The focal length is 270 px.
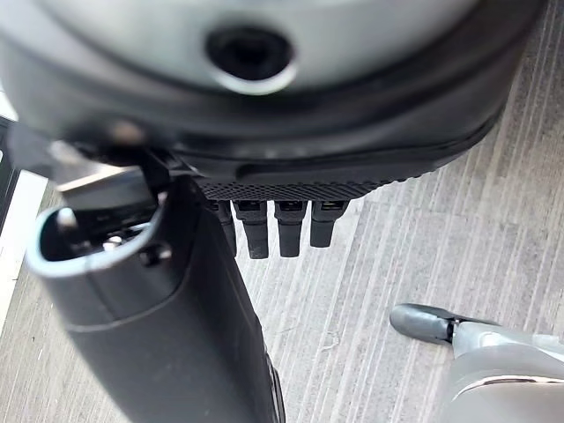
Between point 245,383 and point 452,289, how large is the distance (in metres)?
0.562

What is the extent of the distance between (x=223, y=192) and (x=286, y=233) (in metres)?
0.076

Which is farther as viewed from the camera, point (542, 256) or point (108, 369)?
point (542, 256)

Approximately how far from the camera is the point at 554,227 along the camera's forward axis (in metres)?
0.446

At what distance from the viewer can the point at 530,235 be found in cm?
46.0

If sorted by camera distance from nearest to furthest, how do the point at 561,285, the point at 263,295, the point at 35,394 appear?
the point at 561,285 → the point at 263,295 → the point at 35,394

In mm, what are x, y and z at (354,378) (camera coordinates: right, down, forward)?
(158, 340, 574)

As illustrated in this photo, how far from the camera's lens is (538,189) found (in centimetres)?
46.0

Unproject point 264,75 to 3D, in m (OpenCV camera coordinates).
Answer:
(-0.003, -0.027, 0.050)

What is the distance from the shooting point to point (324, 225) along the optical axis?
15.0 centimetres

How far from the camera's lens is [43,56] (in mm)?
45

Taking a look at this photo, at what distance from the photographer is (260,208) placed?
128 millimetres

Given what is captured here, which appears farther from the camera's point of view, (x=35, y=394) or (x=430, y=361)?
(x=35, y=394)

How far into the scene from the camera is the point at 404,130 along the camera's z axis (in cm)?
6.1

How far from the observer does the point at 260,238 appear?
155mm

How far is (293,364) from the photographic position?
0.648m

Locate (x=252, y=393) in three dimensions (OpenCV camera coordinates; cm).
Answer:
(-0.7, 4.2, 6.5)

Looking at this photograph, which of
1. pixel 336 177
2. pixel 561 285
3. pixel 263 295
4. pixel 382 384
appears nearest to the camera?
pixel 336 177

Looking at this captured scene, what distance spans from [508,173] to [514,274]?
18.2cm

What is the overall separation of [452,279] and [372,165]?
548mm

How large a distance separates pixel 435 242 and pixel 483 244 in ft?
0.249

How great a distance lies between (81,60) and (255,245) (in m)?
0.123

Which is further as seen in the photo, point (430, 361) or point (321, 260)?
point (321, 260)
